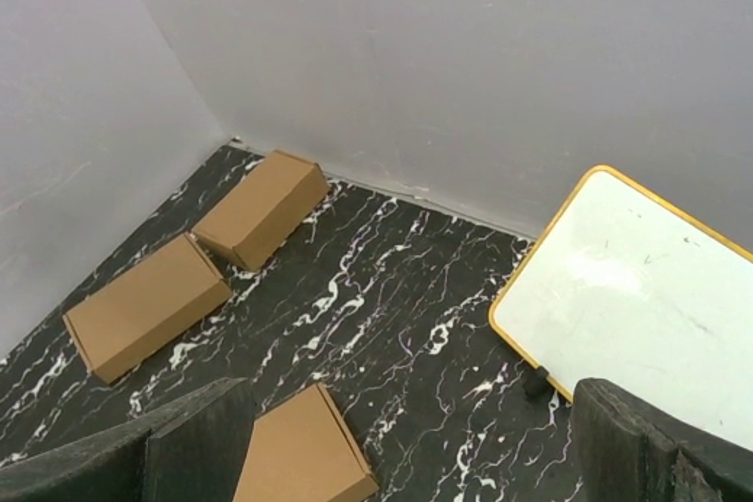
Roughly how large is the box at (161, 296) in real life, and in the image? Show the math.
Real size: about 20.4 cm
Opposite edges: (80, 353), (211, 262)
Size in the image = sqrt((211 - 80)^2 + (353 - 262)^2) = 160 px
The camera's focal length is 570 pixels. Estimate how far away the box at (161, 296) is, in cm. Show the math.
Depth = focal length * real size / size in the image = 570 * 20.4 / 160 = 72.7 cm
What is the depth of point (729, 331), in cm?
50.0
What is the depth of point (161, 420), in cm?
11.5
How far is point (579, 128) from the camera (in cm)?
60.7
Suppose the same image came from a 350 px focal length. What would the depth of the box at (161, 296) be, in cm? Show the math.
Depth = focal length * real size / size in the image = 350 * 20.4 / 160 = 44.6 cm
